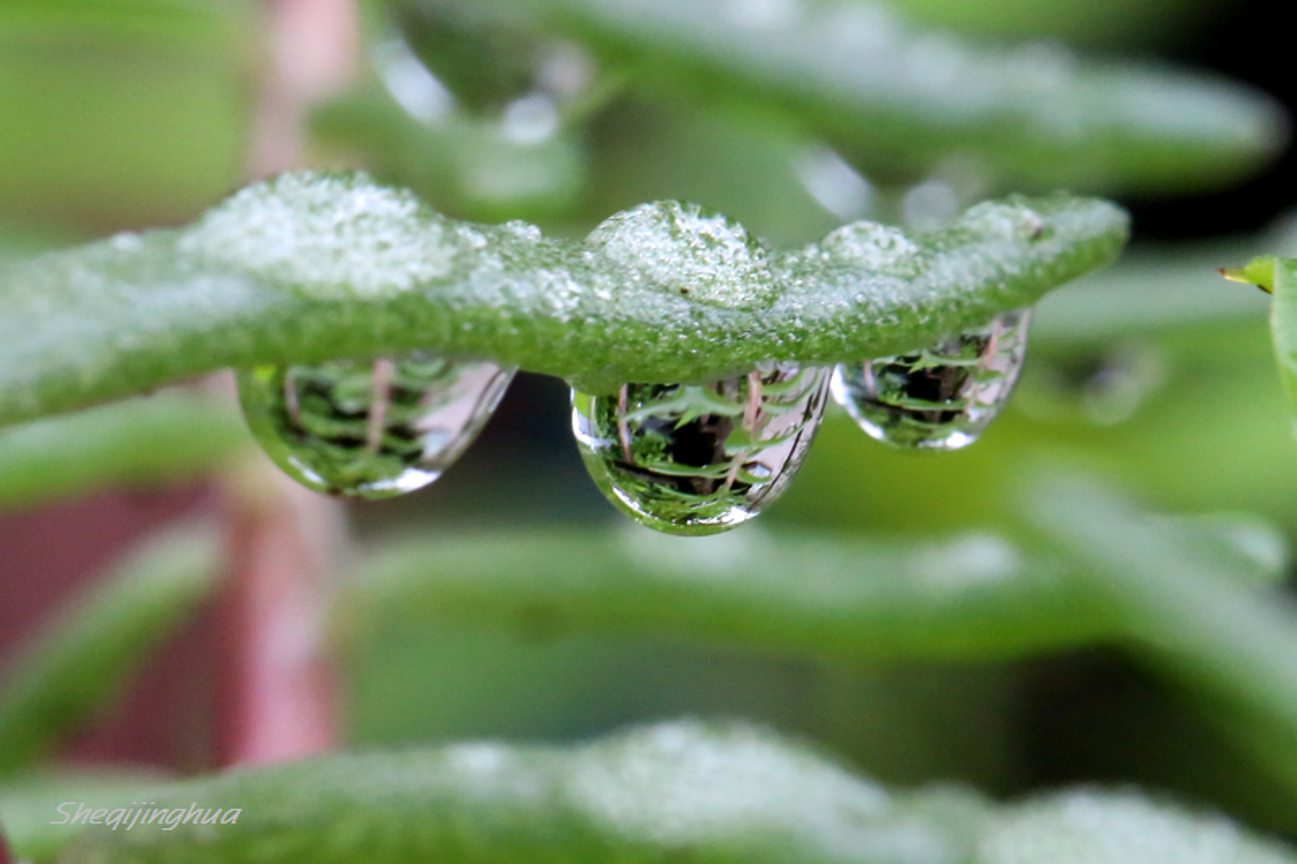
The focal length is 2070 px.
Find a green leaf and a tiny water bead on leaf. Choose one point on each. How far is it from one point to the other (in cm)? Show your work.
Green leaf: pixel (766, 592), depth: about 4.0 cm
Tiny water bead on leaf: pixel (368, 419), depth: about 2.8 cm
Offset across the image: about 0.7 cm
Depth offset = 4.0 - 2.8 = 1.2 cm
Total distance = sqrt(offset across the image^2 + depth offset^2) = sqrt(0.7^2 + 1.2^2) = 1.4 cm
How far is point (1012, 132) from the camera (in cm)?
4.2
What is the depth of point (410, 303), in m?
0.03
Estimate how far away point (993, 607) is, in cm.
3.9
